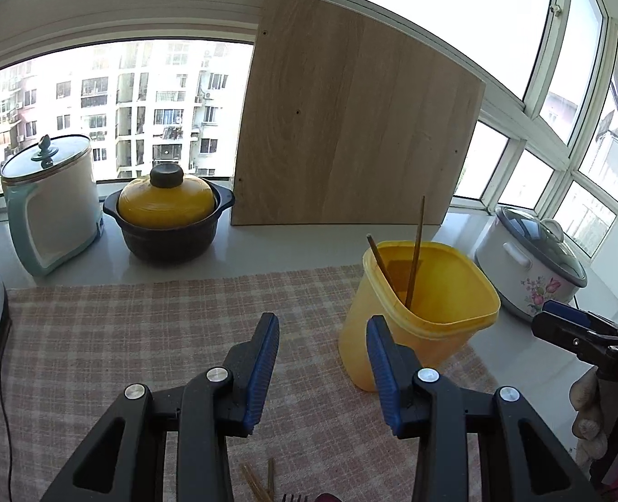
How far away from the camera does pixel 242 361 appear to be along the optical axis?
0.280 feet

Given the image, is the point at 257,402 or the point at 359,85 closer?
the point at 257,402

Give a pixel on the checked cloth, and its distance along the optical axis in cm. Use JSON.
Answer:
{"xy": [137, 327], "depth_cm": 27.7}

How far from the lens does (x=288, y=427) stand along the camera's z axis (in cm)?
23.7

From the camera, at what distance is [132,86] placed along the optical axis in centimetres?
37.4

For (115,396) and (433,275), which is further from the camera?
(433,275)

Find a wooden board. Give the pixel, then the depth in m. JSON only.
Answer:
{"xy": [347, 136], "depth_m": 0.473}

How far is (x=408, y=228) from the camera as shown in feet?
2.110

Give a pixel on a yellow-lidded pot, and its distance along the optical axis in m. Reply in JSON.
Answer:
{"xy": [167, 217], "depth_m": 0.325}

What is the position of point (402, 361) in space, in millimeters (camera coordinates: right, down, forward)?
(31, 37, 84)

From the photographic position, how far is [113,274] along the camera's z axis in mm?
327

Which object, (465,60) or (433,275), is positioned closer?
(433,275)

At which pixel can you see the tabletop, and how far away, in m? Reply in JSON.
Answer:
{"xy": [274, 247], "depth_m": 0.463}

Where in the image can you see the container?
[424,314]

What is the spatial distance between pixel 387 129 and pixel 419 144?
3.92 inches

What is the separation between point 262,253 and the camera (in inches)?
17.48

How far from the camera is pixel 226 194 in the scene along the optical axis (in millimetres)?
411

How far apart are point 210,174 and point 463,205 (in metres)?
0.820

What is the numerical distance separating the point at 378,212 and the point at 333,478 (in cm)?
51.6

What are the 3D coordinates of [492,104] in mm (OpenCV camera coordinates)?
(512, -416, 585)

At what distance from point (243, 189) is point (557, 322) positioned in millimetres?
454

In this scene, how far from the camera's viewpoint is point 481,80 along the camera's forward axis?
19.62 inches
